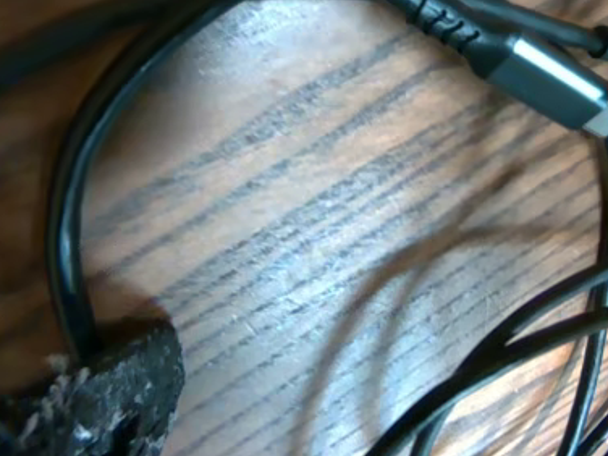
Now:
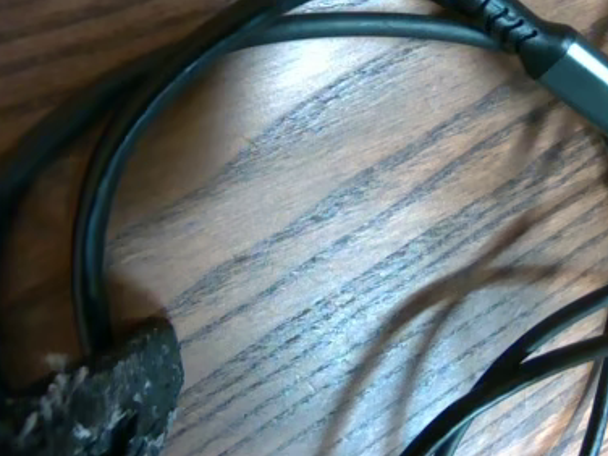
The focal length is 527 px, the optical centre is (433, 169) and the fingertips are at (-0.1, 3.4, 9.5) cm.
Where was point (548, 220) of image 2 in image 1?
[523, 176]
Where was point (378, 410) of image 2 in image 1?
[354, 382]
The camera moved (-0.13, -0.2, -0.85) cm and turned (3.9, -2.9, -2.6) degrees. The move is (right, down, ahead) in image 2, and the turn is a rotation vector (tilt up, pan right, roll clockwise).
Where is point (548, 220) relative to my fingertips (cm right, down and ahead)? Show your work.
Match in image 1: (523, 176)
Lens distortion: small
Corrected for the turn = (523, 176) rotated by (-3.9, 2.9, 2.6) degrees = (550, 217)
Disparity in y = 217 - 220 = -3 px, too small to triangulate
Estimated depth ≈ 12.4 cm
Right of the camera = (x - centre x) × depth / focal length = (548 - 433) × 12.4 / 527 = 2.7 cm
Down from the camera = (y - centre y) × depth / focal length = (220 - 169) × 12.4 / 527 = 1.2 cm
From the fingertips = (right, down, depth) - fingertips = (2.7, 1.2, 12.4) - (-0.1, 3.4, 9.5) = (2.8, -2.2, 2.9) cm
Between the fingers? no
